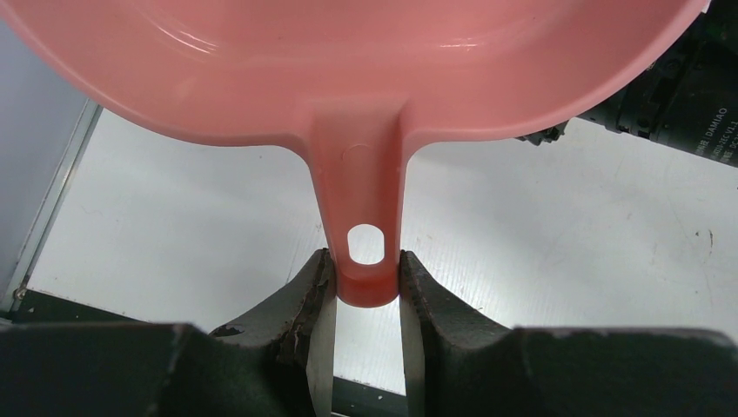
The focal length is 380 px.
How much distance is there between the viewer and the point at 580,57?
9.4 centimetres

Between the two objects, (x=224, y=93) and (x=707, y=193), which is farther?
(x=707, y=193)

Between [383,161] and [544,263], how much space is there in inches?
12.49

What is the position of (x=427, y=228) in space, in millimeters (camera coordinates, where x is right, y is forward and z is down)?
(47, 360, 7)

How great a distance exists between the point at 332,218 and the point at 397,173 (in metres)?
0.02

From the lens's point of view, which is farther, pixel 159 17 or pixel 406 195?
pixel 406 195

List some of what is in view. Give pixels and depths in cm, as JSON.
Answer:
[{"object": "pink dustpan", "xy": [349, 69], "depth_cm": 10.7}]

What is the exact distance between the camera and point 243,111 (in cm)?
9.9

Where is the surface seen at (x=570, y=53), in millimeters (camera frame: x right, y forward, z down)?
(50, 96, -44)

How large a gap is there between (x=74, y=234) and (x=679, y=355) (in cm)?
41.6

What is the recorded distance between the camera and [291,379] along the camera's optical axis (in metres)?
0.06

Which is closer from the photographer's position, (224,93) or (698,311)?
(224,93)

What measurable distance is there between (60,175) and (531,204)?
17.40 inches

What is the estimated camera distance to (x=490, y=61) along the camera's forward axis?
0.353 feet

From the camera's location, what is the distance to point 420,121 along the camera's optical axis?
0.315 feet

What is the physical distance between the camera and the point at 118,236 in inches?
12.98

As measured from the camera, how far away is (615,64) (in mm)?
86

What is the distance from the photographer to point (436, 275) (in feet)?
1.17
